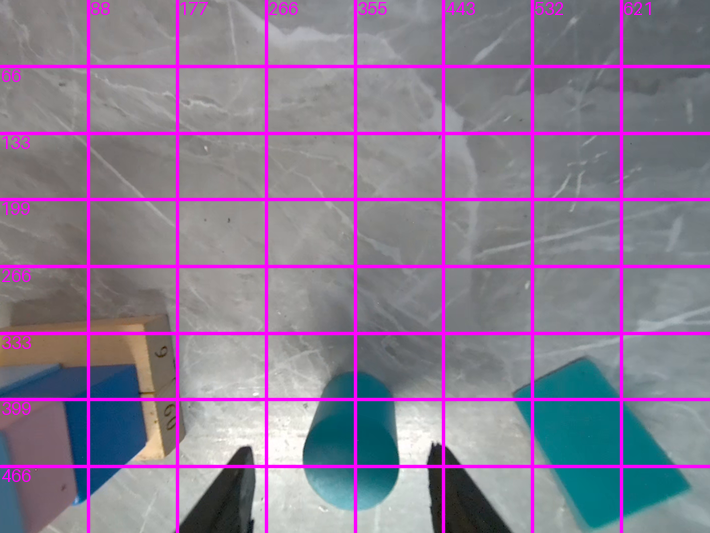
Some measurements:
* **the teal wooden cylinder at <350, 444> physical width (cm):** 2.9
